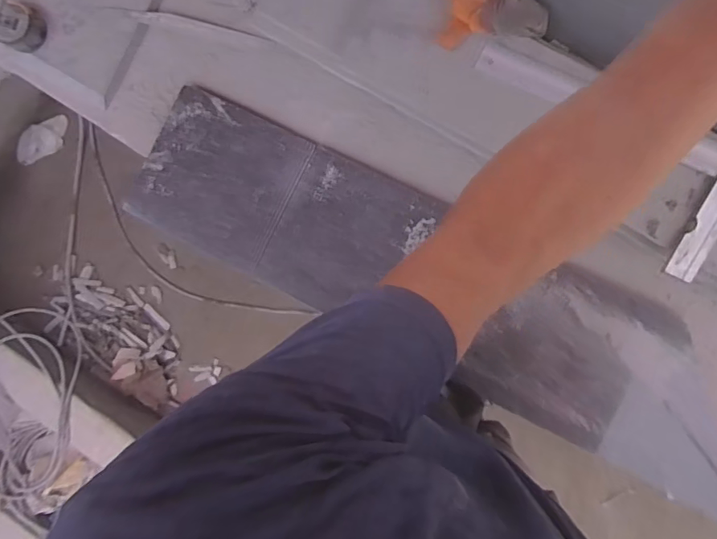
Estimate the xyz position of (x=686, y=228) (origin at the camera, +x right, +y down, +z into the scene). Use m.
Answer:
(0.408, -0.051, 0.627)

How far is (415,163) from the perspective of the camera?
0.75m

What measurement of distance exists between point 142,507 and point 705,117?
0.34 m

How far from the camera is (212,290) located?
61.34 inches

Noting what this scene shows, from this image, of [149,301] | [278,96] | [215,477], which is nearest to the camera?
[215,477]

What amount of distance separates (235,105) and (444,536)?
0.66 meters

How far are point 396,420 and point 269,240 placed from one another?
0.54 meters

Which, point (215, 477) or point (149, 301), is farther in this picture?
point (149, 301)

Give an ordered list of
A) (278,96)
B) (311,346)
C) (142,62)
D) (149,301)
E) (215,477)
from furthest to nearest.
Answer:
(149,301), (142,62), (278,96), (311,346), (215,477)

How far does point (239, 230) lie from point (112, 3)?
0.42m

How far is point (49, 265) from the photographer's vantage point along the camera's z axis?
170.1 centimetres

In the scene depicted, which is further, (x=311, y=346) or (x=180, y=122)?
(x=180, y=122)

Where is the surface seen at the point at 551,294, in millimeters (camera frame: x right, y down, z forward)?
(272, 35, 709)

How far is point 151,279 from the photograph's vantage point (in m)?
1.65

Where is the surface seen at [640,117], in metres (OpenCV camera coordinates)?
(0.157, -0.085, 0.278)

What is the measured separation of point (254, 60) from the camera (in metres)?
0.73

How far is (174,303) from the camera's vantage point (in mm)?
1653

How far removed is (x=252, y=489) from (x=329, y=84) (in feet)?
1.99

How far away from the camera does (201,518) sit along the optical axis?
184 millimetres

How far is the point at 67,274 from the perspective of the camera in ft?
5.61

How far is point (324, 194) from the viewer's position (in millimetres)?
739

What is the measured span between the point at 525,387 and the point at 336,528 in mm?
575

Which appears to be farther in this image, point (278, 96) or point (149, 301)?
point (149, 301)
